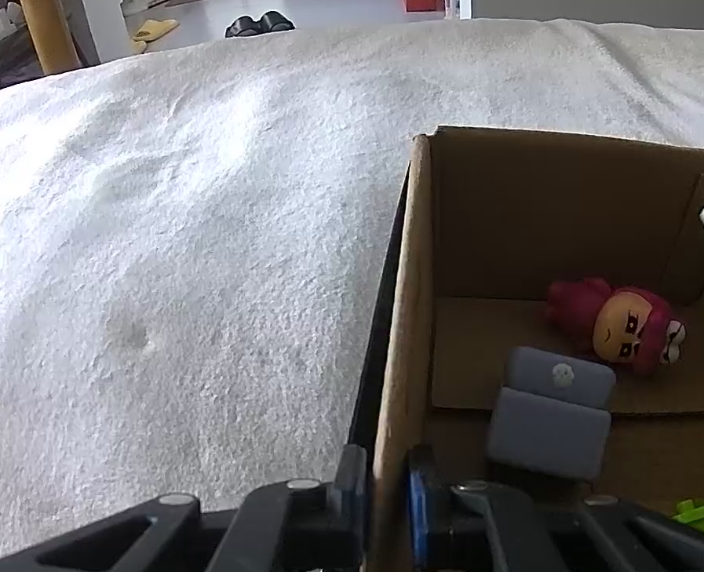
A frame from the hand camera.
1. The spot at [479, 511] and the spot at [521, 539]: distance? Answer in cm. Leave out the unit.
1.6
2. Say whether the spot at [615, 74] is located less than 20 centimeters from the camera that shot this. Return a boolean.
False
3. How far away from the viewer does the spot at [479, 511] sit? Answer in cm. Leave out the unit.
9.3
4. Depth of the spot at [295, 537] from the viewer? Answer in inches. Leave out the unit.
3.6
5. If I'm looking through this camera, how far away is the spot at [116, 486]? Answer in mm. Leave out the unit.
222
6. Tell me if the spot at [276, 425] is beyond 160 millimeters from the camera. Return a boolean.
True
